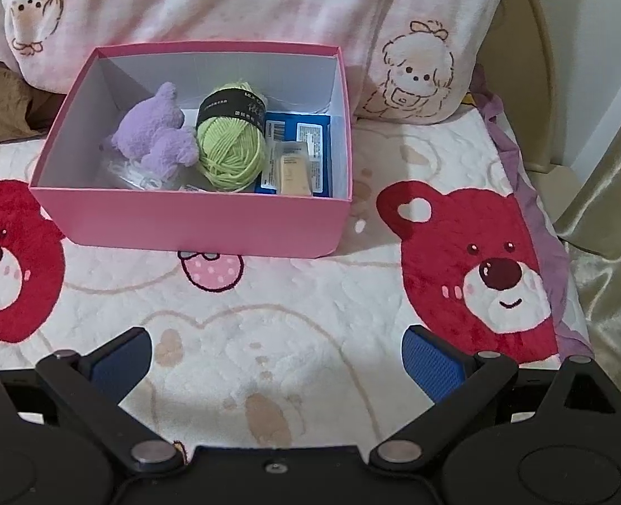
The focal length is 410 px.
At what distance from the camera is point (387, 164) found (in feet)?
1.62

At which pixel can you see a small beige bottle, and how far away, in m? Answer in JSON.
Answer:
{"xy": [293, 174], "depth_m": 0.430}

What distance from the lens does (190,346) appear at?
373 millimetres

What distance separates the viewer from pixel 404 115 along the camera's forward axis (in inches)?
20.58

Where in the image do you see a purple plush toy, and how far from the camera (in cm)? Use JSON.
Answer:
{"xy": [155, 137], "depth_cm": 40.8}

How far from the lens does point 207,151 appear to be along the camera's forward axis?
16.45 inches

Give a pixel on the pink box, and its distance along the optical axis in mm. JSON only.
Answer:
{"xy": [203, 223], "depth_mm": 380}

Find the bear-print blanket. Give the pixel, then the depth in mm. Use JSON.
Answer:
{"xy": [281, 327], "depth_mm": 390}

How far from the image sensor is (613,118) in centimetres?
81.4

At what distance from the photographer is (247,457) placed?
58 mm

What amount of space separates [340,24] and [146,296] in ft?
1.25

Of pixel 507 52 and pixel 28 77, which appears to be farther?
pixel 507 52

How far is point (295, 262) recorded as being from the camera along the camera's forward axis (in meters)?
0.43

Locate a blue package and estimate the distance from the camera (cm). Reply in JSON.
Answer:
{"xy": [316, 142], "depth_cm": 48.9}

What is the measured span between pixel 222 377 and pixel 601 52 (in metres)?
1.01

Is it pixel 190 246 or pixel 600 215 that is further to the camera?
pixel 600 215

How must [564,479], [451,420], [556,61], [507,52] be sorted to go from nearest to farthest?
1. [564,479]
2. [451,420]
3. [507,52]
4. [556,61]

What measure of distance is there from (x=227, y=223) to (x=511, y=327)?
0.31 metres

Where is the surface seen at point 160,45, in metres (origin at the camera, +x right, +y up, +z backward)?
(-0.172, 0.242, -0.425)

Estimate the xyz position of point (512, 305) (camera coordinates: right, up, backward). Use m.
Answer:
(0.218, -0.058, -0.413)

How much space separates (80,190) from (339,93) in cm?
28.1

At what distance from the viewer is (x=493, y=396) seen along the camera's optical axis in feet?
0.24
